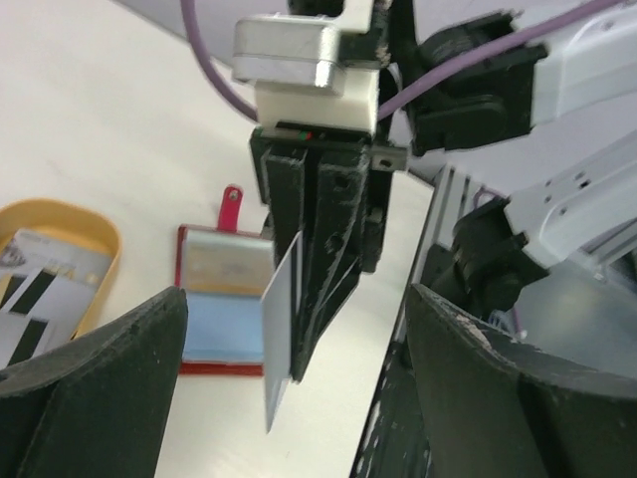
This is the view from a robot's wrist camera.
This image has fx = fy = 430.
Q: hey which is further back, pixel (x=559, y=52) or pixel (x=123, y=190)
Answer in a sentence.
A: Ranking pixel (x=559, y=52) and pixel (x=123, y=190) by depth, the farther comes out as pixel (x=123, y=190).
